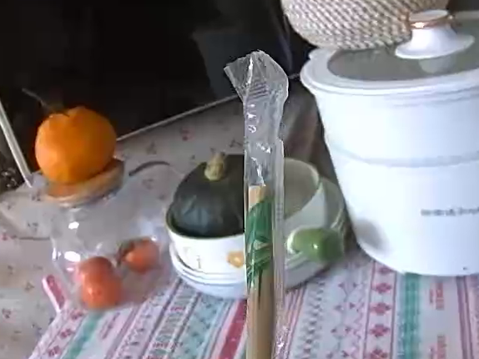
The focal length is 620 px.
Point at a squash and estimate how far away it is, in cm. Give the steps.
Position in the image: (207, 205)
Edges: (204, 238), (209, 160)
Size in pixels = sqrt((209 - 204)^2 + (238 - 160)^2) = 78 px
Actual size ≈ 7.3 cm
Distance = focal length * actual size / size in pixels = 620 * 7.3 / 78 = 58.0 cm
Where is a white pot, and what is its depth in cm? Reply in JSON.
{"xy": [425, 141], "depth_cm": 44.0}
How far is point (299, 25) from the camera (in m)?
0.553
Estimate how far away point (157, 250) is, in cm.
66.9
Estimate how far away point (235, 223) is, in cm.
54.7
